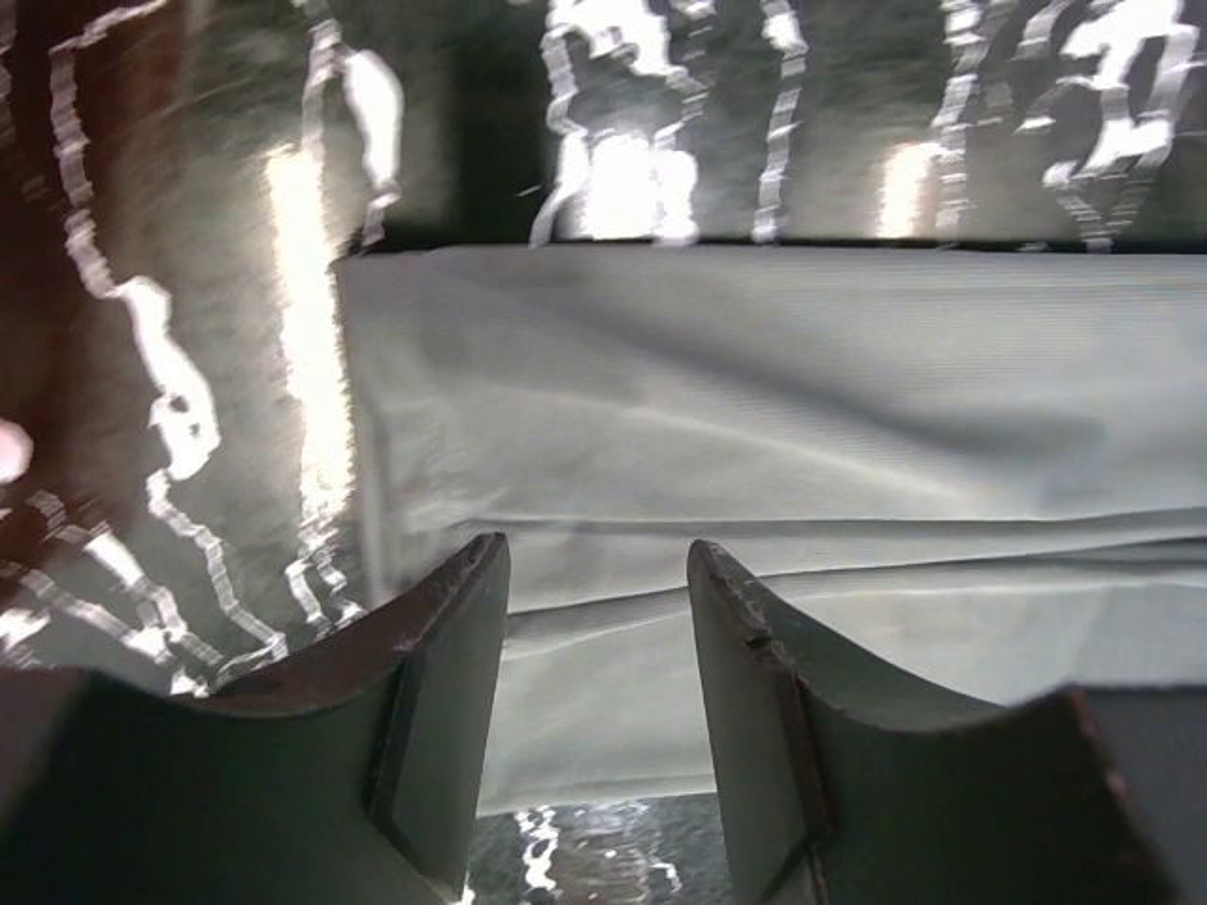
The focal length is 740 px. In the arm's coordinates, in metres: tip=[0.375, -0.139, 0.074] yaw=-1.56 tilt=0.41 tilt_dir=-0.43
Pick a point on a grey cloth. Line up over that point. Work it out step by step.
Grey cloth: pixel (949, 444)
Going straight down, the gripper lands at: (558, 423)
Error right in the picture ≈ 0.120 m
Error up in the picture ≈ -0.013 m
Picture right, in the arm's axes = (cos(yaw), sin(yaw)) = (cos(-1.56), sin(-1.56)) = (0.011, -1.000)
Picture up, in the arm's axes = (-sin(yaw), cos(yaw)) = (1.000, 0.011)
Move = error right × picture right + error up × picture up = 0.120 × (0.011, -1.000) + (-0.013) × (1.000, 0.011) = (-0.012, -0.120) m
Goal = tip + move = (0.375, -0.139) + (-0.012, -0.120) = (0.363, -0.259) m
Length of the move = √((-0.012)² + (-0.120)²) = 0.121 m
Lined up already (within 0.02 m)? 0.121 ≥ 0.02, so no
